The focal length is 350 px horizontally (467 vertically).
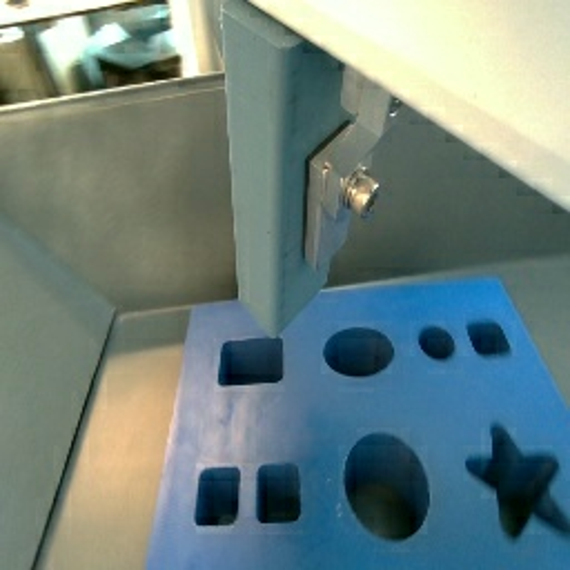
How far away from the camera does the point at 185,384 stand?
22.6 cm

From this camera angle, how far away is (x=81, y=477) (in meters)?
0.25

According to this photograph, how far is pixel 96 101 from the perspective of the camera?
10.80 inches

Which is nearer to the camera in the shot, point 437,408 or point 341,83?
point 341,83

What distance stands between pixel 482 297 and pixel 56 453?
12.46 inches

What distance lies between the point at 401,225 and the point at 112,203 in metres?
0.26

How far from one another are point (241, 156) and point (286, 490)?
14.9 centimetres

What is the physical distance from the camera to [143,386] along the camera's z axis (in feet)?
0.95

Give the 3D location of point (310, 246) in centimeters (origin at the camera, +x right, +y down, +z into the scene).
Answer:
(1.2, -1.1, 13.2)

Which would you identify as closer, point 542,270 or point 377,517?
point 377,517

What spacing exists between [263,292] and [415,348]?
127mm

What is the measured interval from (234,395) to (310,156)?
0.14 m

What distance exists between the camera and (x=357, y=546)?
0.16 metres

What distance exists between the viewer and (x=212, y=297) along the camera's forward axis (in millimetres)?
334

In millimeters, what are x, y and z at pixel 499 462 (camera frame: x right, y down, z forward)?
(126, 75, 195)

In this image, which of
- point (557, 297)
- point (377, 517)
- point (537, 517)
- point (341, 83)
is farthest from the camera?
point (557, 297)

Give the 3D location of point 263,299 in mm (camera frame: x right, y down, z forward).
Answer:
(-6, 4, 146)

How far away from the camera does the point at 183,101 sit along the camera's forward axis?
0.28 metres

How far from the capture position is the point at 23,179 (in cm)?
29.0

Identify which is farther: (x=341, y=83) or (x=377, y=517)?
(x=377, y=517)

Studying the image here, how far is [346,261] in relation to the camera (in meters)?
0.32

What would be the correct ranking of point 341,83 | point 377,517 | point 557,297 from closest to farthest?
point 341,83, point 377,517, point 557,297

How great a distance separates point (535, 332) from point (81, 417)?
37.1 centimetres
